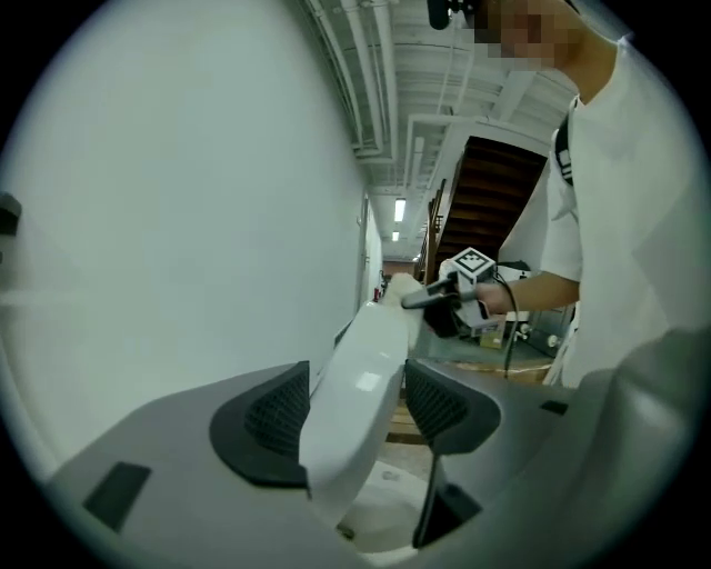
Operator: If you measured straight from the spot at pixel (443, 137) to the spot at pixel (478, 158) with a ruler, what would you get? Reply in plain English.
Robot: About 0.59m, straight-line.
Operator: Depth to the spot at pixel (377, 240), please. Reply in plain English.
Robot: Looks like 3.94m.
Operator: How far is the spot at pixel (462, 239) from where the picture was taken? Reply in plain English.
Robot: About 2.79m from the camera.
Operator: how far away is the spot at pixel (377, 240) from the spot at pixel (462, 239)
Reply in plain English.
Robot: It's about 1.90m.
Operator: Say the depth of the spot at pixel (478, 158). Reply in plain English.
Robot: About 1.66m.
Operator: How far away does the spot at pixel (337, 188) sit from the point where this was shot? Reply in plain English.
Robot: 1.30m.
